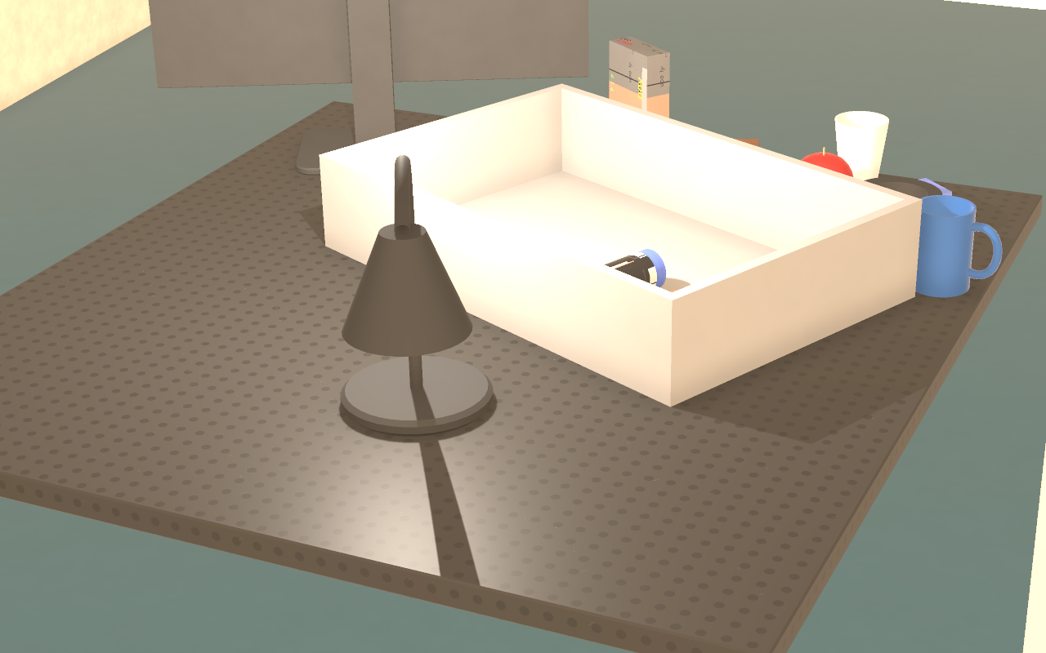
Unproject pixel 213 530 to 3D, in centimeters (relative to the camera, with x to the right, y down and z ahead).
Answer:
(-28.7, 19.0, 176.7)

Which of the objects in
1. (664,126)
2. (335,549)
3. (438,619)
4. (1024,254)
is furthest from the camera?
(1024,254)

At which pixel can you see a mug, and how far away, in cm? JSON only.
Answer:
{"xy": [950, 246], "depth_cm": 216.4}

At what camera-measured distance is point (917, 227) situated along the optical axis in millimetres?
2154

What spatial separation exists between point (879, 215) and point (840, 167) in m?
0.31

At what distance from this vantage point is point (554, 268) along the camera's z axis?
203.4cm

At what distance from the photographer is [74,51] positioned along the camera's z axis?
20.298ft

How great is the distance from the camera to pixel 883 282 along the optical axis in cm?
214.3

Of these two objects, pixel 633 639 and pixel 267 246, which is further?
pixel 267 246

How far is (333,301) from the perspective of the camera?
7.263ft

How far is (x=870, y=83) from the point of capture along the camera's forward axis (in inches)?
231.91

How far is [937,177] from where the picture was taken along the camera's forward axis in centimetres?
513.8

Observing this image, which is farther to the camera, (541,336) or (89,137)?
(89,137)

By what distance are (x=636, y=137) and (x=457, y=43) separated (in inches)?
12.49

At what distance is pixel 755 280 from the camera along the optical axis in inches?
78.19

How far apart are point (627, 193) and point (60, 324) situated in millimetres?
759

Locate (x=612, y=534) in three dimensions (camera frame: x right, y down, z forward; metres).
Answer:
(0.081, 0.189, 1.732)

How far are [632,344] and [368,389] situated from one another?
0.28 metres
